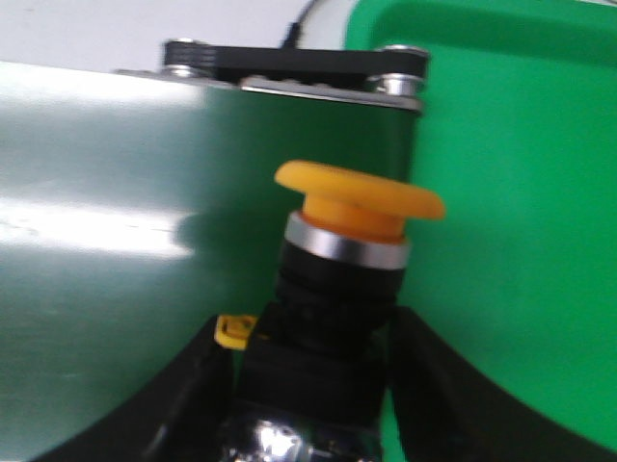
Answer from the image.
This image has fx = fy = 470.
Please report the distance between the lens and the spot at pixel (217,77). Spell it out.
Nine inches.
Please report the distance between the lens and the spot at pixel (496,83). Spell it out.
Eleven inches.
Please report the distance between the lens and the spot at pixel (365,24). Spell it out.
Ten inches.
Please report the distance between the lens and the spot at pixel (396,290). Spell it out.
Four inches.
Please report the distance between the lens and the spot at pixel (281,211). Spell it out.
Eight inches.
